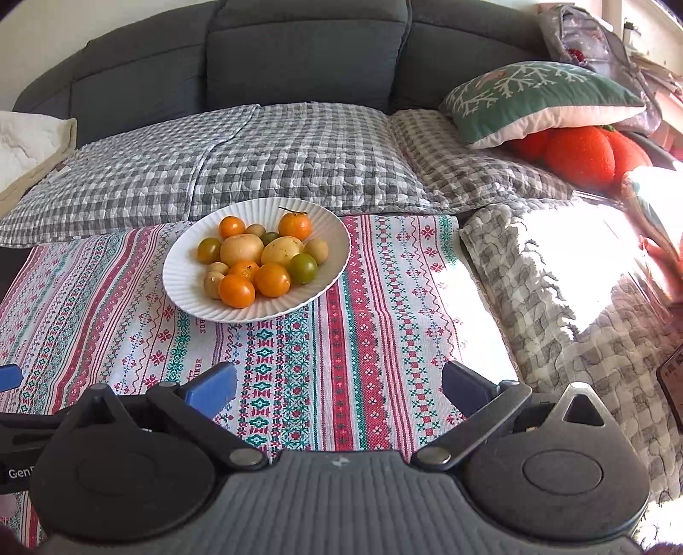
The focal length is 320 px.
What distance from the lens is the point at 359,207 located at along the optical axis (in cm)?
41.8

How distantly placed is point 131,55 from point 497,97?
1.100 metres

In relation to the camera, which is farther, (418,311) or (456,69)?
(456,69)

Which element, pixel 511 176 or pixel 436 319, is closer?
pixel 436 319

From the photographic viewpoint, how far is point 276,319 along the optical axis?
0.995 feet

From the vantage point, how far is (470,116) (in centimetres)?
44.6

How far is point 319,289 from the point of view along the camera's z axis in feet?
0.963

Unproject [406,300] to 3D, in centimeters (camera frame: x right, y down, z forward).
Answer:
(7.1, 1.1, 32.8)

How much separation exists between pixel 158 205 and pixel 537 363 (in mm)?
547

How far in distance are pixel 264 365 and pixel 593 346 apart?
30.3cm

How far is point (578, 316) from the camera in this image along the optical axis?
238 millimetres

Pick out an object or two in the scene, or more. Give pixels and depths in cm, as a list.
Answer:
- stemmed tangerine (295,225): 35.1 cm
- green cushion (542,98): 36.0 cm

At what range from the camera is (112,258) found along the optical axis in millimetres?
390

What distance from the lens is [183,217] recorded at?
43.9 centimetres

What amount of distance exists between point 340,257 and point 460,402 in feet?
0.774

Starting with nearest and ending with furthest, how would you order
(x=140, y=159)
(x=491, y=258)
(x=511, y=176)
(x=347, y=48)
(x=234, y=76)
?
(x=491, y=258) → (x=511, y=176) → (x=140, y=159) → (x=347, y=48) → (x=234, y=76)

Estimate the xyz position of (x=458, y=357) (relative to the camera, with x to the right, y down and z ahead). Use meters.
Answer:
(0.112, 0.063, 0.278)

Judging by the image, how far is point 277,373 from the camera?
0.277m
